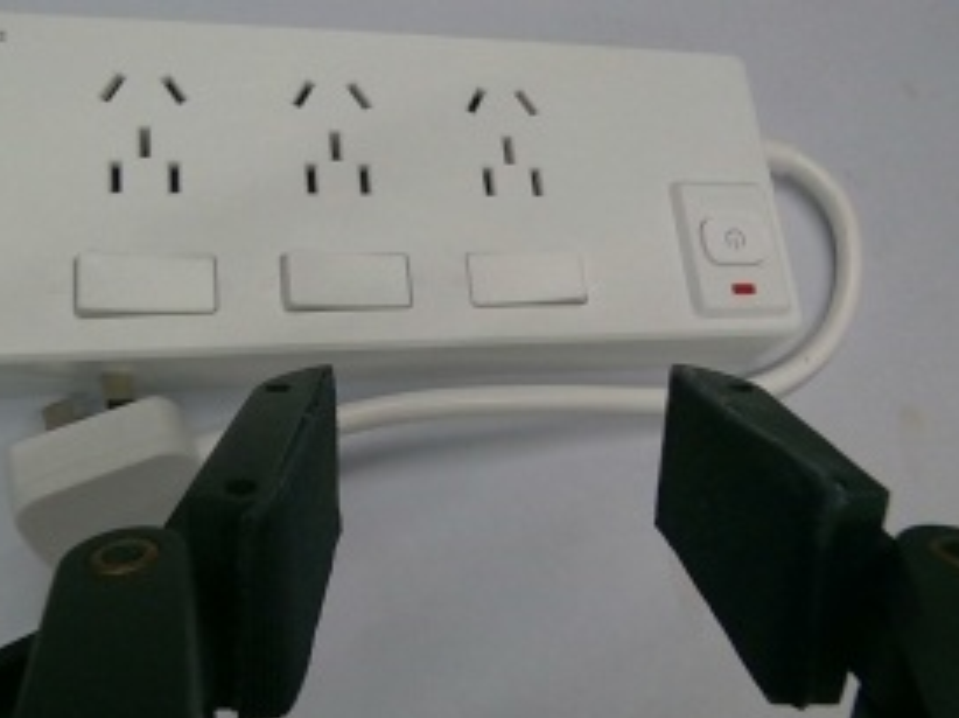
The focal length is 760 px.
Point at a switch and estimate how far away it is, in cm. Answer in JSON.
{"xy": [516, 278], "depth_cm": 18.1}
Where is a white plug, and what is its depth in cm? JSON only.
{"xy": [103, 471], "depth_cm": 14.3}
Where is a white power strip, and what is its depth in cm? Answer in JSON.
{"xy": [225, 201], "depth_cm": 17.3}
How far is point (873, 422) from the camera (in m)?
0.22
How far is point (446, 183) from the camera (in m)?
0.18
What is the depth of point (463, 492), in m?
0.19
